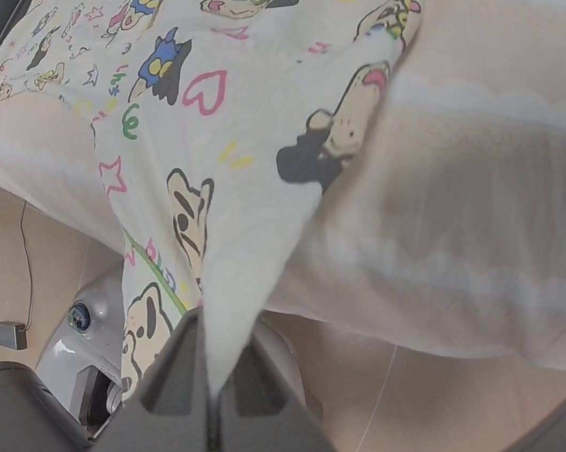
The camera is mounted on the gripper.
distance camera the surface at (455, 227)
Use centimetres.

Around 11.0 cm

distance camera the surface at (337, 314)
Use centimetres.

Around 15.1 cm

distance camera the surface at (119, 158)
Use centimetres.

Around 11.6 cm

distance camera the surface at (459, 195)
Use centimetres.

Around 10.9 cm

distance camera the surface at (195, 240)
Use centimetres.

Around 9.9 cm

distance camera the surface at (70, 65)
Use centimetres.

Around 16.2 cm

